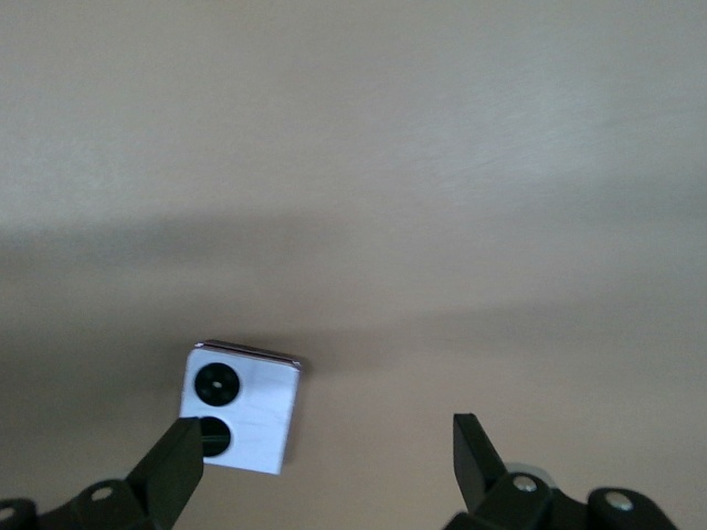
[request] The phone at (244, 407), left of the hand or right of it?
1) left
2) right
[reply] 1
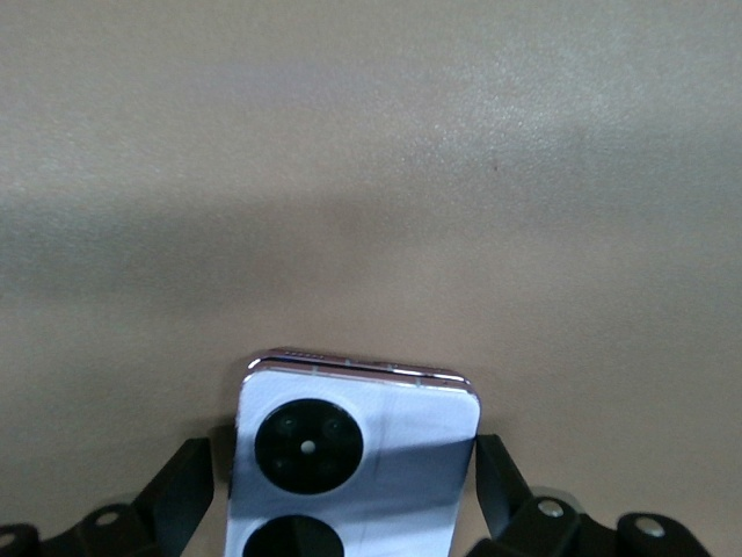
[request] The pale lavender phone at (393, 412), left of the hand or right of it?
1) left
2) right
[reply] 2
